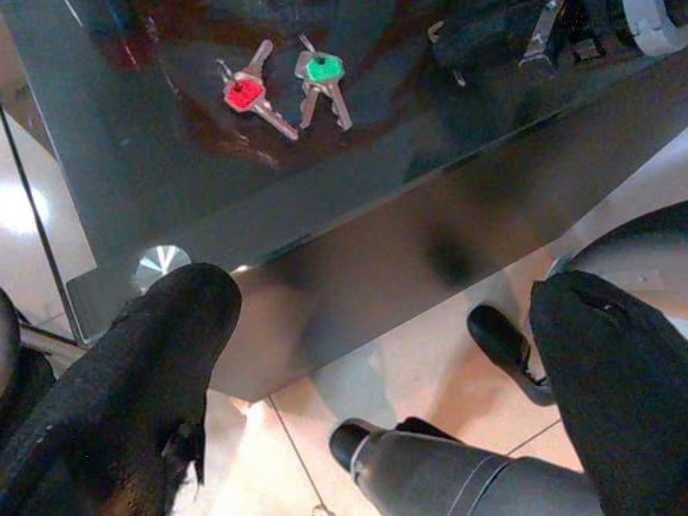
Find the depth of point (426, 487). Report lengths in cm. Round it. around 28 cm
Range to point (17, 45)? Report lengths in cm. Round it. around 27 cm
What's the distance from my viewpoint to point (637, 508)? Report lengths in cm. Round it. around 7 cm
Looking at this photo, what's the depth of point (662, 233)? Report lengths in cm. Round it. around 35 cm
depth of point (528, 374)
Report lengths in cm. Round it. around 70 cm
